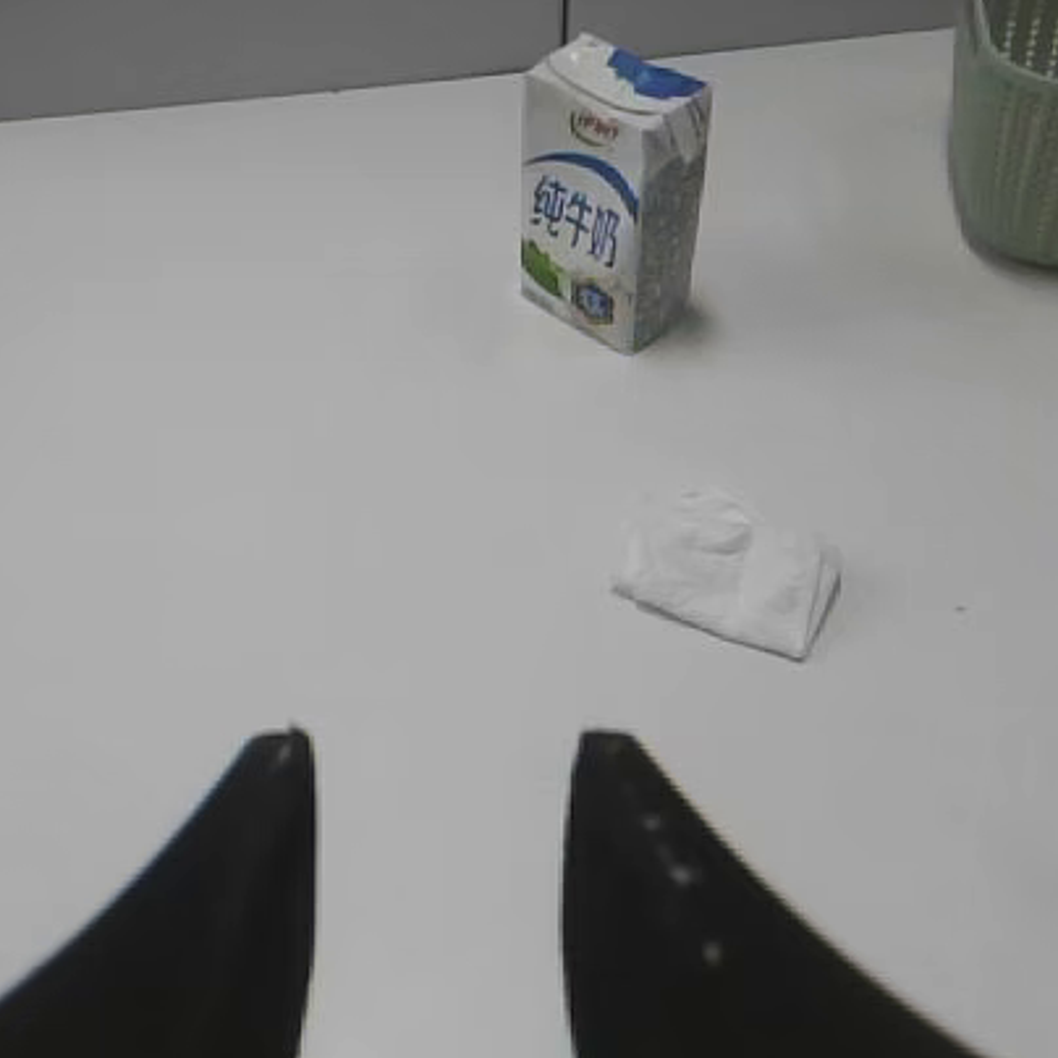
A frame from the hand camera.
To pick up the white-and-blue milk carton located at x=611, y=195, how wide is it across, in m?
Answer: 0.067 m.
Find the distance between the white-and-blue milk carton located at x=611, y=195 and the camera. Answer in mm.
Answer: 464 mm.
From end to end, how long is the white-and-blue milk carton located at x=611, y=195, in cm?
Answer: 10.9 cm.
